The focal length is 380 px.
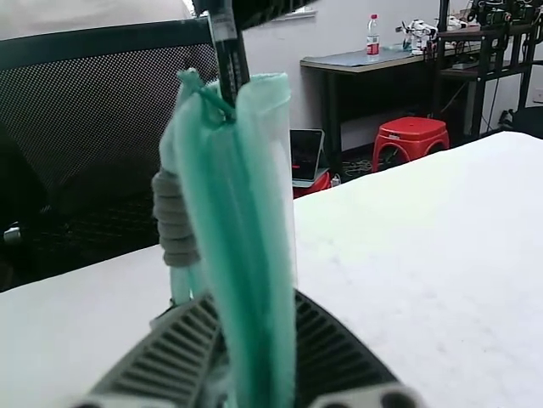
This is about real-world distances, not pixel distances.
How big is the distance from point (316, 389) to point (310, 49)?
8.425 feet

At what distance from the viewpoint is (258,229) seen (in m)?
0.094

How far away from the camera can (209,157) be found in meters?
0.093

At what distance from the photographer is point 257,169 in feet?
0.311

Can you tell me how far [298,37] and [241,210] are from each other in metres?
2.512

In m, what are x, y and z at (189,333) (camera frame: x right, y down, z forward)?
(-0.018, 0.033, 0.096)

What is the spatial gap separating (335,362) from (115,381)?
5.0 cm

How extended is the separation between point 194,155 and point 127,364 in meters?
0.051

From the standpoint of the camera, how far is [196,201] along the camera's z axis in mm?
94

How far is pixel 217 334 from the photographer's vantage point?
0.317ft

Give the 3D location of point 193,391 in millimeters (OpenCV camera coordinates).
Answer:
(-16, 42, 86)

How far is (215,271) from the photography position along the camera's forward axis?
0.309ft

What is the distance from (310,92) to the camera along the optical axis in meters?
2.525

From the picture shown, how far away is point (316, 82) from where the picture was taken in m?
2.519
